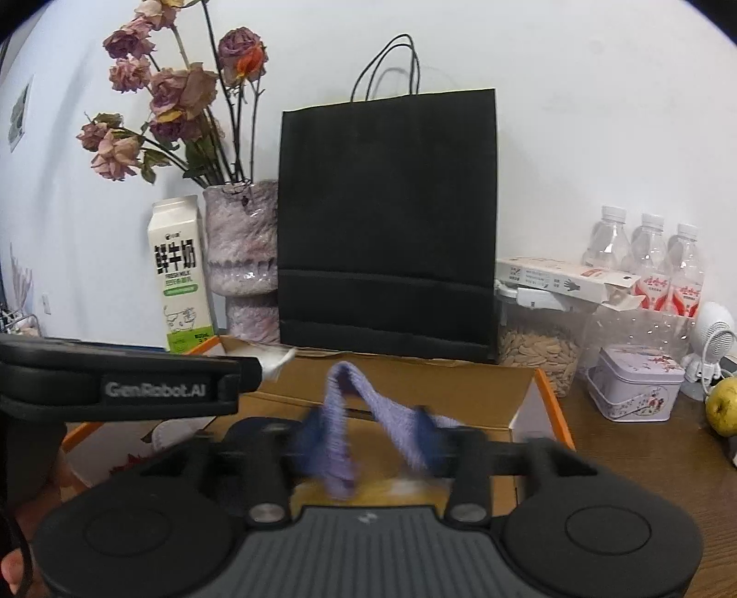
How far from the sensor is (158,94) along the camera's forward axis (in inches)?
9.86

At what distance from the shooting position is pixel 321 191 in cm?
35.4

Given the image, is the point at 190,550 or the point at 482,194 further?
the point at 482,194

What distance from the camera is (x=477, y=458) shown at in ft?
0.254

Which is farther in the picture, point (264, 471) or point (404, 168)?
point (404, 168)

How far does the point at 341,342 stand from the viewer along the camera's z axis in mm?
404

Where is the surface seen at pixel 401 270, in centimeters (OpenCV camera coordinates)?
(3.4, -6.4, 35.2)

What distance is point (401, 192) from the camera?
0.324m

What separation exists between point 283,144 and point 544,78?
0.345 metres

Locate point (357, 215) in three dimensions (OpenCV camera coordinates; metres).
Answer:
(-0.012, -0.124, 0.350)

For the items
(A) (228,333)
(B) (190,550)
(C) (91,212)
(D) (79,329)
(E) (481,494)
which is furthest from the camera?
(D) (79,329)

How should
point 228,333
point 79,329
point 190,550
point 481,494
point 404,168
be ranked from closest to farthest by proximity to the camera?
point 190,550 → point 481,494 → point 404,168 → point 228,333 → point 79,329

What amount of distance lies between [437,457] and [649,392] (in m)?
0.344

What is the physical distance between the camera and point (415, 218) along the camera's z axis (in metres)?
0.328

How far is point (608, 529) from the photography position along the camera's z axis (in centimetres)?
4.2

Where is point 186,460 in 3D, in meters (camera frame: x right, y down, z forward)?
(-0.046, 0.032, 0.073)

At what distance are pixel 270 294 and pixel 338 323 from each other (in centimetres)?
11.1

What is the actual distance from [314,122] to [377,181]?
0.107 metres

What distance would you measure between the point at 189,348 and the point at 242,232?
0.185 metres

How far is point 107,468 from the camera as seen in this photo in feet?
0.623

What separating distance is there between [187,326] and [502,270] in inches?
16.04

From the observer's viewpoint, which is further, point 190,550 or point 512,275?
point 512,275

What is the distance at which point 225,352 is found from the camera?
35.3 centimetres
